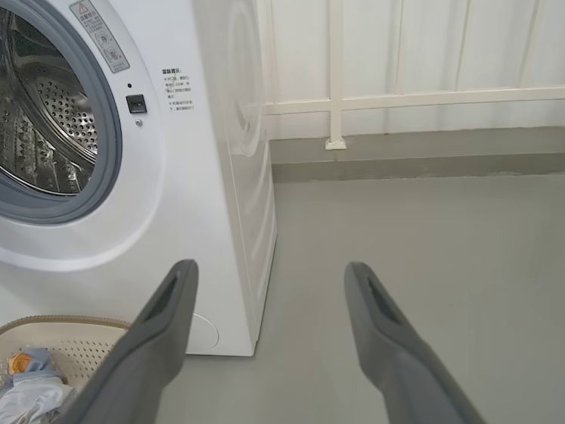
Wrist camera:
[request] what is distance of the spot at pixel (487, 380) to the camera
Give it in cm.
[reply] 57.7 cm
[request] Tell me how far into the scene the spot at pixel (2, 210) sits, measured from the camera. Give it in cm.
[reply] 51.6 cm
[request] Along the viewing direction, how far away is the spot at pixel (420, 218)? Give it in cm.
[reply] 99.1 cm
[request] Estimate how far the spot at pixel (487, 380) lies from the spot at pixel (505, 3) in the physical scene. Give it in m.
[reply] 1.027 m
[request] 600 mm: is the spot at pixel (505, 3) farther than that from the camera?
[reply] Yes
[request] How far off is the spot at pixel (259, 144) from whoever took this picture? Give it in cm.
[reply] 73.1 cm
